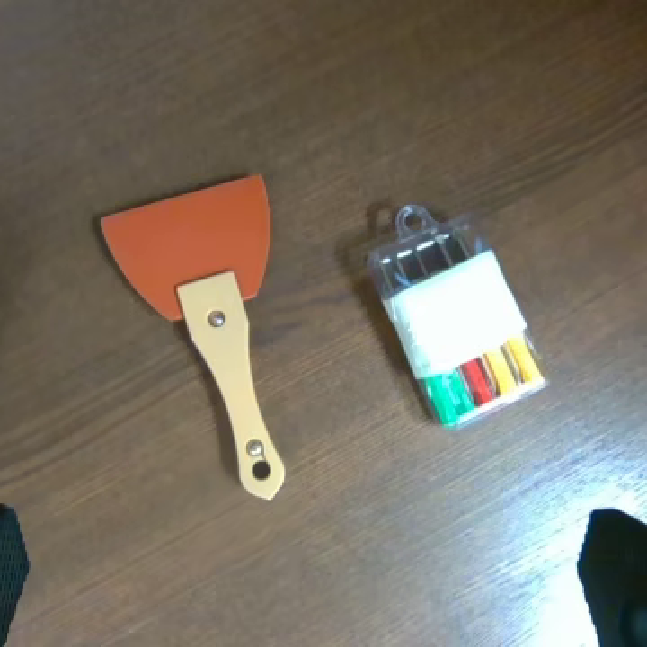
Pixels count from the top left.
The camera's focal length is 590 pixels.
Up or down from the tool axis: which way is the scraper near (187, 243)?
down
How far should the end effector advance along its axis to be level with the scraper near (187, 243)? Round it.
around 26cm
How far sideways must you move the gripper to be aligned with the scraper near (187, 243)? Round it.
7cm left
